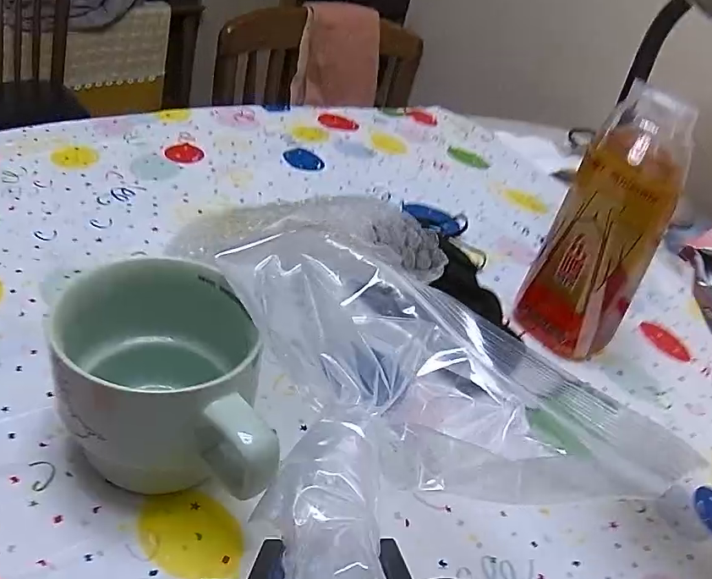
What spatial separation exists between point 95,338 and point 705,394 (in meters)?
0.408

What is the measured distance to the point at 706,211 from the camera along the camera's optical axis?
0.813m

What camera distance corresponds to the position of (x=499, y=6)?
1045mm

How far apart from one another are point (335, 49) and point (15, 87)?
36.50 inches

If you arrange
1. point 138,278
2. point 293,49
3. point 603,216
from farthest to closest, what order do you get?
1. point 293,49
2. point 603,216
3. point 138,278

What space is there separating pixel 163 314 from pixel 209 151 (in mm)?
304

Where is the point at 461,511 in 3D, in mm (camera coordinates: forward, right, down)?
(280, 50, 102)

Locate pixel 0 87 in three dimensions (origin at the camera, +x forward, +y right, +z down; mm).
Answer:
(1460, -933, -586)

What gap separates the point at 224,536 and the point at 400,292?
4.86 inches

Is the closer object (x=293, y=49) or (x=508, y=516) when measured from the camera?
(x=508, y=516)

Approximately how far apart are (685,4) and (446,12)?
0.600 metres

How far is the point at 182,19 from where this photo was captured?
6.056ft

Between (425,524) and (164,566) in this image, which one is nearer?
(164,566)

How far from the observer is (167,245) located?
40.8cm

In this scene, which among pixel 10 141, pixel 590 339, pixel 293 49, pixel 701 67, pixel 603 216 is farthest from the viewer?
pixel 293 49

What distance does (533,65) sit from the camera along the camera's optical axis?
101.7cm

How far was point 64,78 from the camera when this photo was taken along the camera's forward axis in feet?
5.332

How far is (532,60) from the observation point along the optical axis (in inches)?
39.99

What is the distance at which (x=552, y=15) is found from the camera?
0.960 meters

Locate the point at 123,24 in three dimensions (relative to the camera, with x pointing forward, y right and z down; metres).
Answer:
(1.672, -0.660, -0.809)

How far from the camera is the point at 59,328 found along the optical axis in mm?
227

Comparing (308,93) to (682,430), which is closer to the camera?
(682,430)

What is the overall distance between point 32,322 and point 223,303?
0.447 feet
